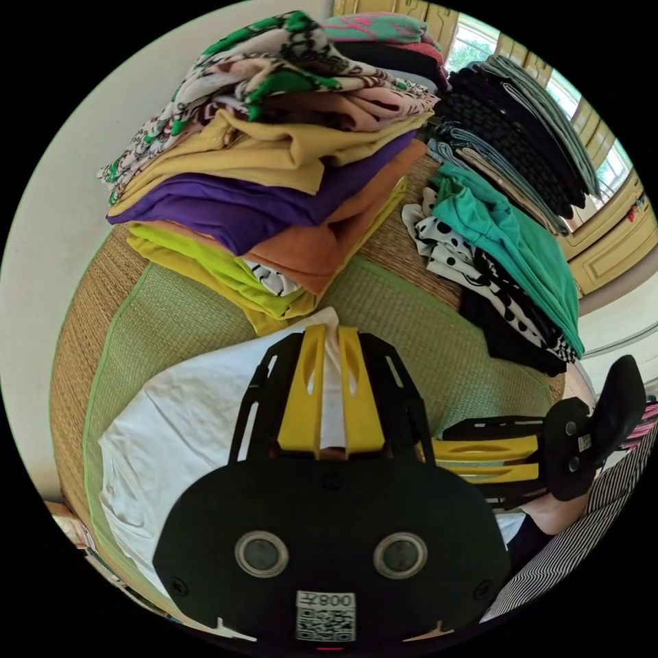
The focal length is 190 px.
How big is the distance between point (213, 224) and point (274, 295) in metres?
0.095

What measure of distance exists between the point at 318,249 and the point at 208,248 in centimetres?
15.7

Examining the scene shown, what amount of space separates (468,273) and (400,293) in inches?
3.75

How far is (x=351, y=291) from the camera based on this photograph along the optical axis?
8.58 inches

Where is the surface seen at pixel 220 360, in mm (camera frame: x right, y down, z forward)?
(-116, 27, 181)

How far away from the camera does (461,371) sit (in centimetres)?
20.0

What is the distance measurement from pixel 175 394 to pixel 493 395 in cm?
38.4

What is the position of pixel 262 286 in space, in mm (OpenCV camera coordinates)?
(-63, -44, 169)

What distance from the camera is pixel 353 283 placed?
22.1 centimetres

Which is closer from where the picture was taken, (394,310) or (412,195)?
(394,310)

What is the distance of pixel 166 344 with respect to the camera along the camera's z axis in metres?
0.186

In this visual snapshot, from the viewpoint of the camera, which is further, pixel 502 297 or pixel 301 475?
pixel 502 297

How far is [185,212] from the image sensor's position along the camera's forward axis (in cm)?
7.9

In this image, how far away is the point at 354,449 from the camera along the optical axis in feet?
0.199

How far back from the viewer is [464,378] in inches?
7.80

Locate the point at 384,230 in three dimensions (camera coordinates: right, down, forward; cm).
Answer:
(7.6, -14.7, 24.4)

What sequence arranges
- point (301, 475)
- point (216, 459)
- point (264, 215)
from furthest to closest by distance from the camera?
1. point (216, 459)
2. point (264, 215)
3. point (301, 475)

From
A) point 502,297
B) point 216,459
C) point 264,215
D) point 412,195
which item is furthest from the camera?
point 412,195

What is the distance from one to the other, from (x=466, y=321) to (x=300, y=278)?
22.1 cm

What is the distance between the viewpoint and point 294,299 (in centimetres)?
17.3

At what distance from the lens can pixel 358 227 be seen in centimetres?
14.6

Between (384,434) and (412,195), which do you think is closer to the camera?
(384,434)

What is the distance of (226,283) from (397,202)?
0.272 m
